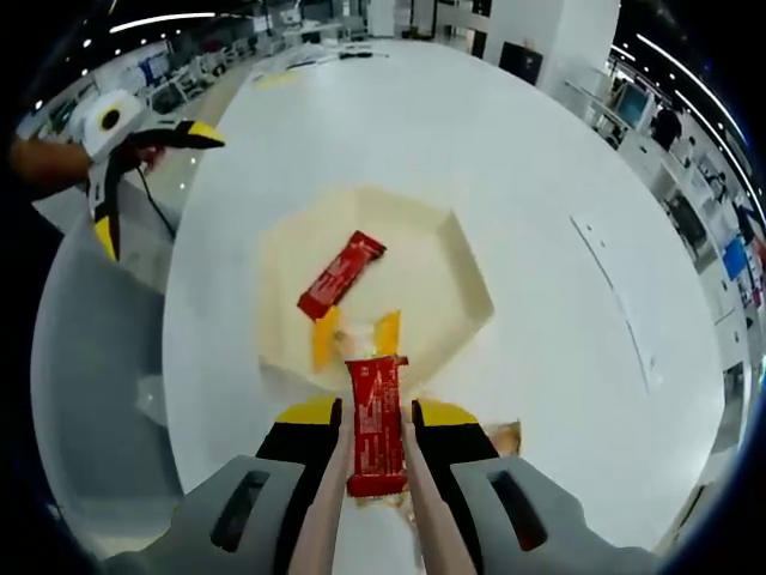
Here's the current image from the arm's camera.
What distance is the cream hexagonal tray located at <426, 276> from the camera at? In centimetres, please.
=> 24.2 cm
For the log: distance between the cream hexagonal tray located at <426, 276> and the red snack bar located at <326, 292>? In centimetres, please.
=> 9.6 cm
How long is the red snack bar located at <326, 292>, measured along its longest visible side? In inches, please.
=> 3.8 in
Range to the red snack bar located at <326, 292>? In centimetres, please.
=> 21.8 cm
